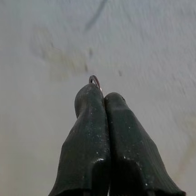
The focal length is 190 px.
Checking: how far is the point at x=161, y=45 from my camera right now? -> 22.8 centimeters
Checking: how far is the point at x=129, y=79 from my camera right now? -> 25.8 centimeters
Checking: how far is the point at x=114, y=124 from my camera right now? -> 7.0 centimeters
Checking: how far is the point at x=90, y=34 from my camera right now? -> 26.0 centimeters
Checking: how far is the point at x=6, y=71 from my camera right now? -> 35.3 centimeters
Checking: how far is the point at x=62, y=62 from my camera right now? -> 29.5 centimeters
